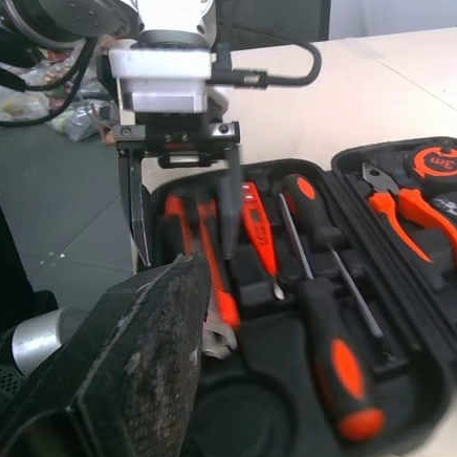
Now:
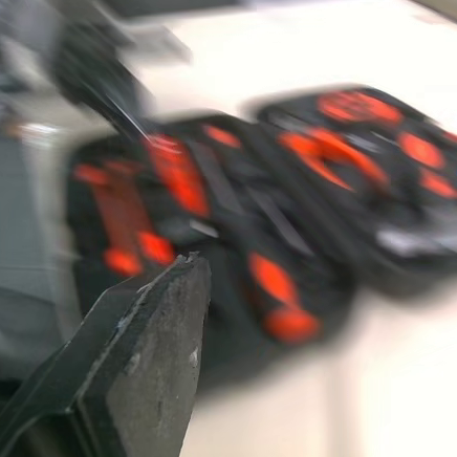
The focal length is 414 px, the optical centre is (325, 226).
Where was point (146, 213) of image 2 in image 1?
[217, 263]
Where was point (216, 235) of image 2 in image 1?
[282, 297]
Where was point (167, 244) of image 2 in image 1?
[234, 302]
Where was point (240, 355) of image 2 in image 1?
[298, 452]
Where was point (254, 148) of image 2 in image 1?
[331, 200]
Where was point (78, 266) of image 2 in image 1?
hidden
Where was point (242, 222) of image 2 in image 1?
[313, 287]
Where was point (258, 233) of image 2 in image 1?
[328, 301]
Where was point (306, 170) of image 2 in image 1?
[385, 231]
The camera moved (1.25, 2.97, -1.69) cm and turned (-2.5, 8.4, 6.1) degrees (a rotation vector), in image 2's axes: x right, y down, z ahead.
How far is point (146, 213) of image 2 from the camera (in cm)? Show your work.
In image 1: (217, 263)
Lens distortion: small
Without the rotation = (217, 263) rotated by (2.5, -8.4, -6.1) degrees = (154, 261)
Shift in y = 261 - 213 = 48 px
Pixels from centre = 261 - 226 = 35 px
Depth = (focal length * move down - pixels from centre * move ahead) / shift = (414 * 2.97 - 35 * (-1.69)) / 48 = (1229.58 - (-59.15)) / 48 = 1288.73 / 48 = 26.8 cm
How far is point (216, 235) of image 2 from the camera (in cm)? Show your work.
In image 1: (282, 297)
Lens distortion: small
Without the rotation = (282, 297) rotated by (2.5, -8.4, -6.1) degrees = (227, 288)
Shift in y = 288 - 235 = 53 px
Pixels from centre = 288 - 226 = 62 px
Depth = (focal length * move down - pixels from centre * move ahead) / shift = (414 * 2.97 - 62 * (-1.69)) / 53 = (1229.58 - (-104.78)) / 53 = 1334.36 / 53 = 25.2 cm
